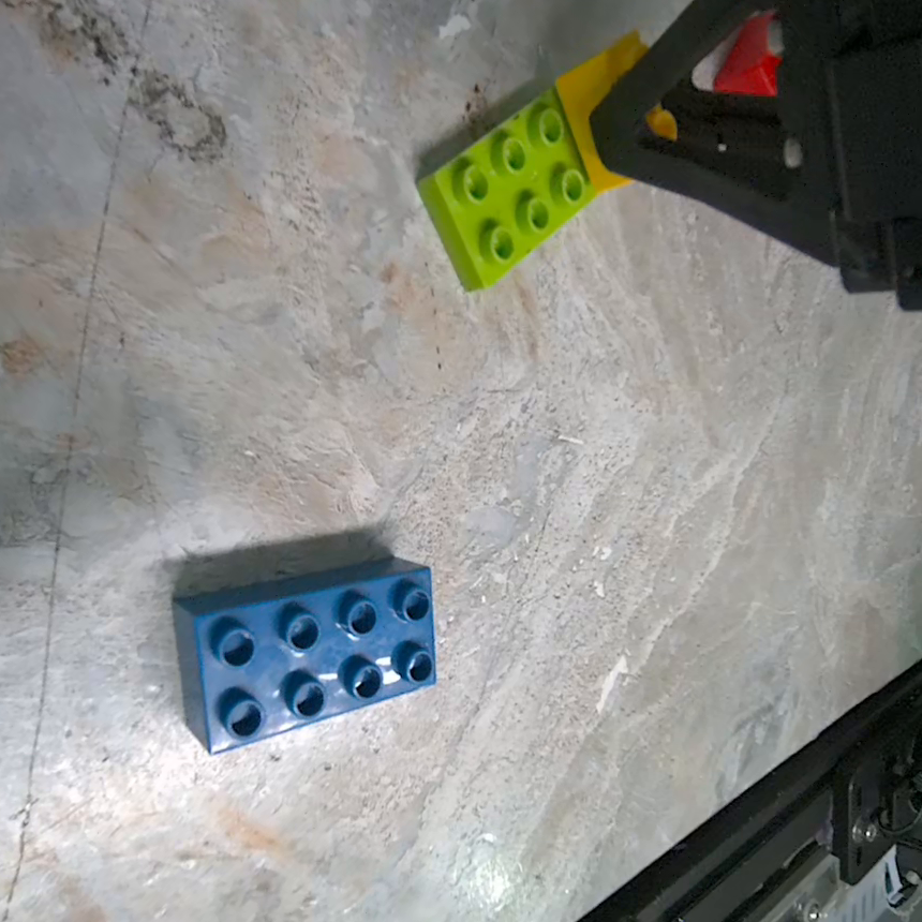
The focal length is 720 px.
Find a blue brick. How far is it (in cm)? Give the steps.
Position in the image: (298, 650)
Endpoints: (183, 678), (433, 630)
Apparent size = √((433 - 183)² + (678 - 630)²) = 255 px
True size ≈ 6.4 cm
Distance = focal length · true size / apparent size = 720 · 6.4 / 255 = 18.1 cm
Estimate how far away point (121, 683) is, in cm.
16.9
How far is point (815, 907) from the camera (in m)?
0.38
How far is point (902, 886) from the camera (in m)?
0.44
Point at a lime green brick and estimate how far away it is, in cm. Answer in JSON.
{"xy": [512, 184], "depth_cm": 20.2}
